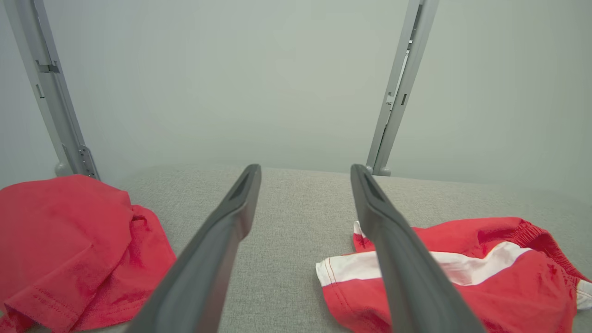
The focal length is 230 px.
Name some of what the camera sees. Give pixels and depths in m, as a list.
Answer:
- shorts (485, 273): 0.252 m
- red garment (69, 250): 0.201 m

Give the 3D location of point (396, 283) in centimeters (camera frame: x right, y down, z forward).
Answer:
(2.8, 3.4, 6.2)

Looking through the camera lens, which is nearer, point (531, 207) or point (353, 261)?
point (353, 261)

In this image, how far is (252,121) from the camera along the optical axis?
28.72 inches

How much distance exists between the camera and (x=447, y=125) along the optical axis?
2.413 ft

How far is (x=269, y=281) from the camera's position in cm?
25.0

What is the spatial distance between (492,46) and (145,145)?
1.118m

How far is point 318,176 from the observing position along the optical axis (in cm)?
48.0

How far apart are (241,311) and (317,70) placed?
613 millimetres

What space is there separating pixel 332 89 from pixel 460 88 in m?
0.392

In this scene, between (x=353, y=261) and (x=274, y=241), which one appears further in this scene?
(x=274, y=241)

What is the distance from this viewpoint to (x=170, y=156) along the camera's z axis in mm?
780

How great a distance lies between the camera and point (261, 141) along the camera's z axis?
0.761 meters

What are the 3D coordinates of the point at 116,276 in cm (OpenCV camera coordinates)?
(-17.5, 11.5, 21.4)

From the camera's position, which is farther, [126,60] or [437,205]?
[126,60]

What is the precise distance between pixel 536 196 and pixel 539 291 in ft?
1.343

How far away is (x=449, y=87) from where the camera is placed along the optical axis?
67.8 cm

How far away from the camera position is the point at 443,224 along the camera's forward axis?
287 mm
